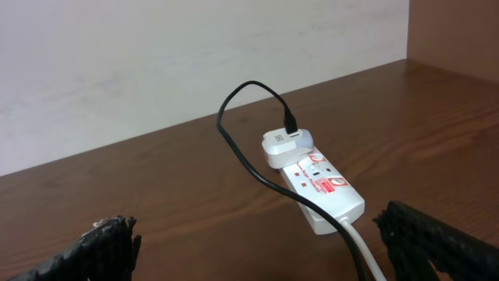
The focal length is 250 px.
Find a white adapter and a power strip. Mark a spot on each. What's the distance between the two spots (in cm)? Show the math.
White adapter: at (286, 147), depth ≈ 33.7 cm
Power strip: at (314, 179), depth ≈ 31.4 cm
Offset in the image plane ≈ 5.0 cm
Depth offset = 33.7 − 31.4 = 2.3 cm
Straight-line distance = √(offset in the image plane² + depth offset²) = √(5.0² + 2.3²) = 5.5 cm
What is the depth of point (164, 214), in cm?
35.3
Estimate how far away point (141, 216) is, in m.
0.36
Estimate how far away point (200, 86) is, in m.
0.58
